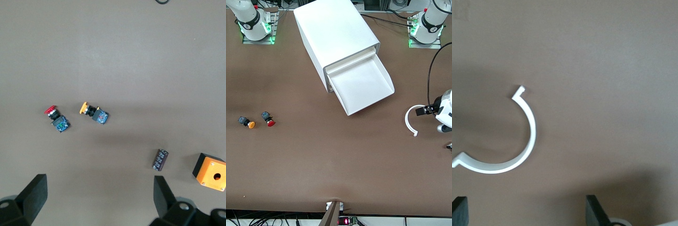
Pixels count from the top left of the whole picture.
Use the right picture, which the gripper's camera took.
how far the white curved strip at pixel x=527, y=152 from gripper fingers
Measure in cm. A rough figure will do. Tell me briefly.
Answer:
The fingertips are 20 cm from the white curved strip at pixel x=527, y=152.
